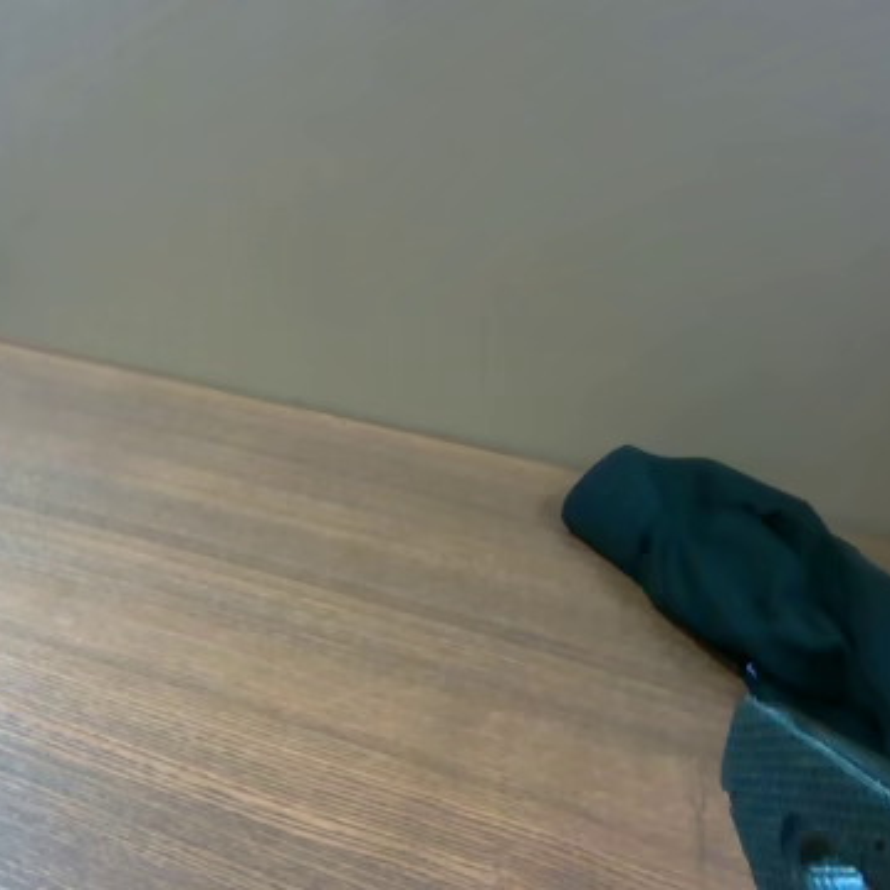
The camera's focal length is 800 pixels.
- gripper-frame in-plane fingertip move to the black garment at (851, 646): 22.8 cm right; 16.8 cm down
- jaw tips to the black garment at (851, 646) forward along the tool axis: 22.7 cm
